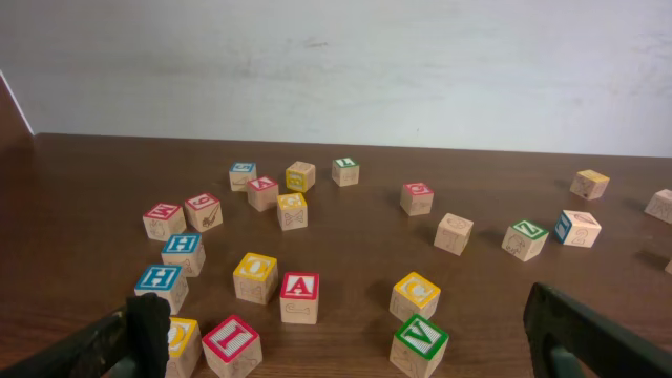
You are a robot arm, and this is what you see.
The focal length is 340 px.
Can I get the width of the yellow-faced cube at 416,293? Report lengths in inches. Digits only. 1.6
